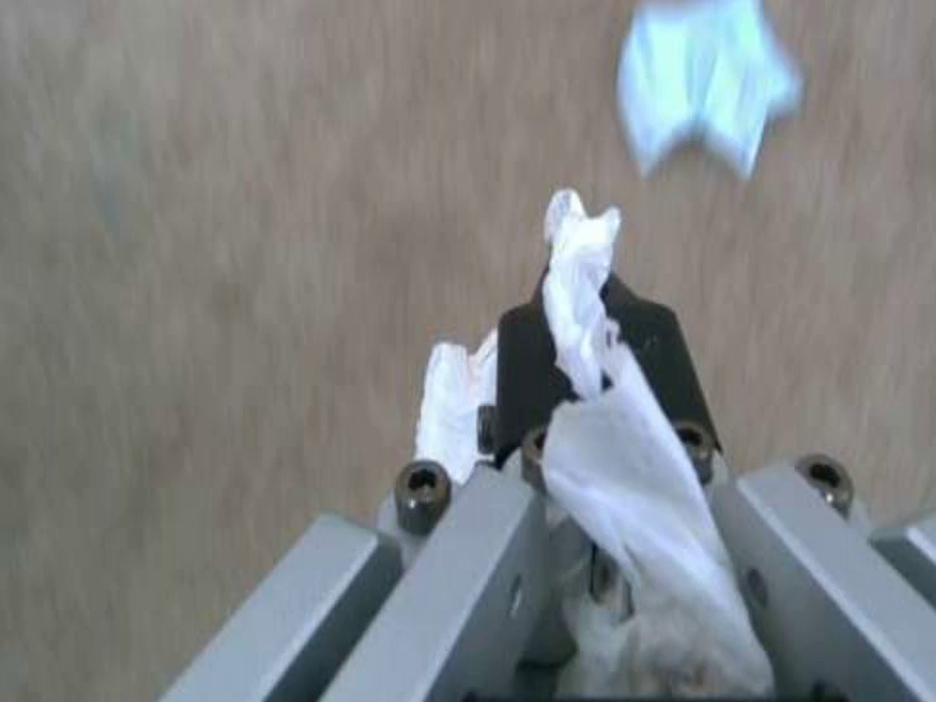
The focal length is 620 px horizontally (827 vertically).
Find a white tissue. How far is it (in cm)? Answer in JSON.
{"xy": [708, 72], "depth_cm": 38.5}
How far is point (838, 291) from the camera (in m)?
0.349
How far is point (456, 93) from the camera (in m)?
0.380
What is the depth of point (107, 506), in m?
0.299
